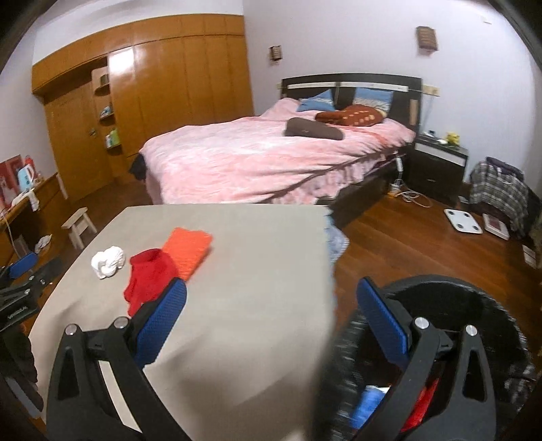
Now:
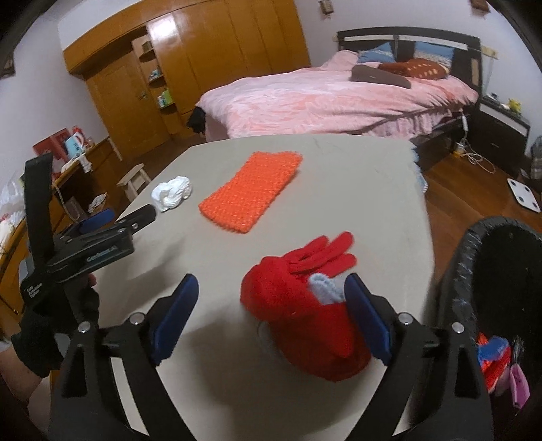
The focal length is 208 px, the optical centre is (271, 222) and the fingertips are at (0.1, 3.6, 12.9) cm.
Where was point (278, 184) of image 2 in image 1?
[193, 262]
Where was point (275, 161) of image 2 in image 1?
[191, 240]
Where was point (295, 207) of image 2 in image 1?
[207, 285]
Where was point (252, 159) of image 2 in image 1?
[173, 235]
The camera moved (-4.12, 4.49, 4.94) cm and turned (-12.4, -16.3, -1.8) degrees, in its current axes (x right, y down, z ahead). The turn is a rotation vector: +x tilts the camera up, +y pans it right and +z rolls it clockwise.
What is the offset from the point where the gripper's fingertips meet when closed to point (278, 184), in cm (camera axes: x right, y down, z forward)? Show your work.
Same point in image 1: (193, 262)
Lens distortion: too large to triangulate
Depth ≈ 27.6 cm
Right of the camera = (x - centre x) * depth / focal length = (278 - 271) * 27.6 / 208 = 0.9 cm
Down from the camera = (y - centre y) * depth / focal length = (184 - 222) * 27.6 / 208 = -5.0 cm
From the fingertips = (right, down, depth) - fingertips = (0.9, -5.0, 27.6) - (0.1, 3.6, 12.9) = (0.8, -8.6, 14.7) cm
Between the fingers? no
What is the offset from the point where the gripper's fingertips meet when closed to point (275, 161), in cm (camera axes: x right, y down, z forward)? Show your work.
Same point in image 1: (191, 240)
Lens distortion: too large to triangulate
Depth ≈ 30.4 cm
Right of the camera ≈ 0.6 cm
Down from the camera ≈ -9.1 cm
From the fingertips = (right, down, depth) - fingertips = (0.6, -9.1, 30.4) - (0.1, 3.6, 12.9) = (0.5, -12.7, 17.5) cm
Between the fingers? no
